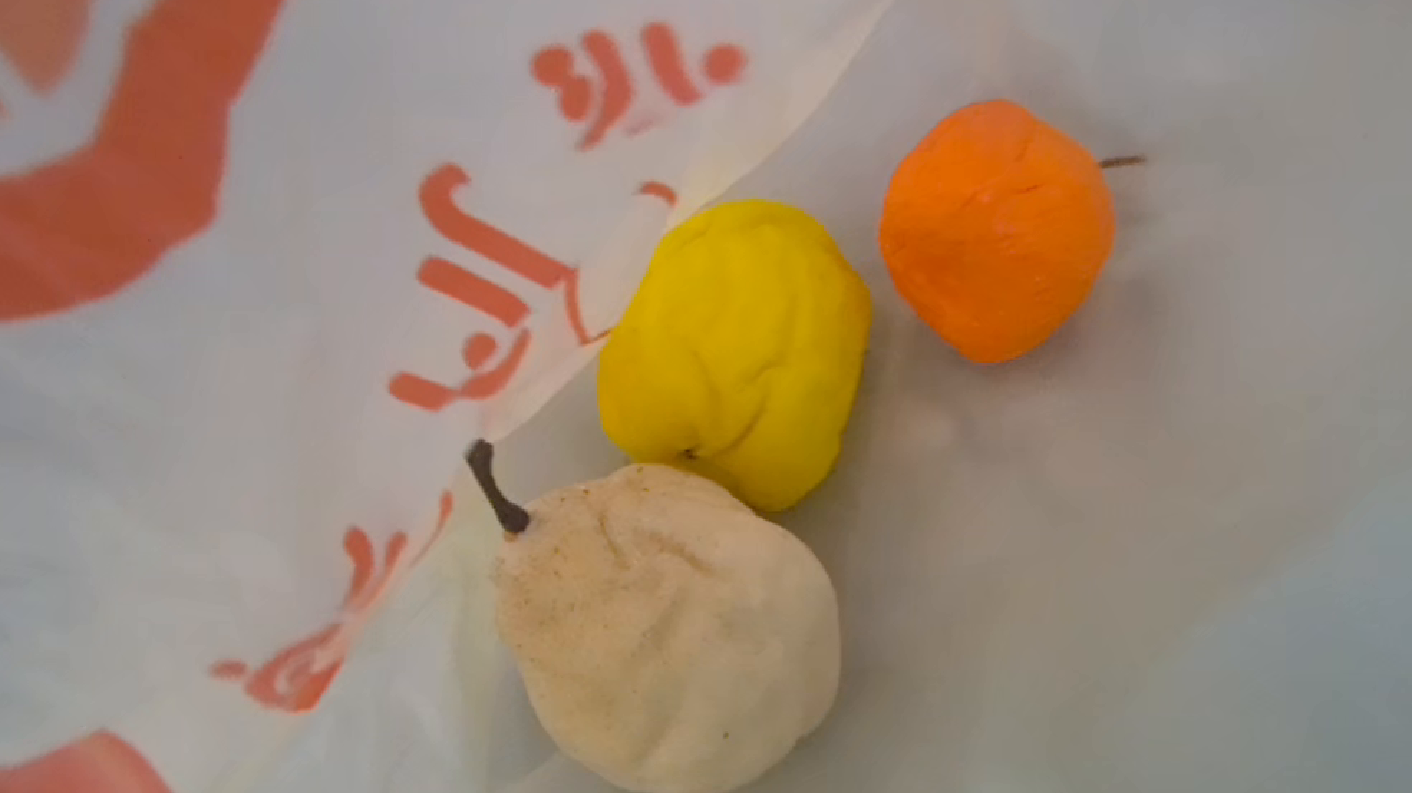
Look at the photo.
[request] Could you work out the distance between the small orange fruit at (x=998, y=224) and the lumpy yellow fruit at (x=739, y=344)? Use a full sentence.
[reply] The straight-line distance between the small orange fruit at (x=998, y=224) and the lumpy yellow fruit at (x=739, y=344) is 6.1 cm.
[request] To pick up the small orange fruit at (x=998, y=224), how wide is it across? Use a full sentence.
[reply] The physical width of the small orange fruit at (x=998, y=224) comes out to 5.1 cm.
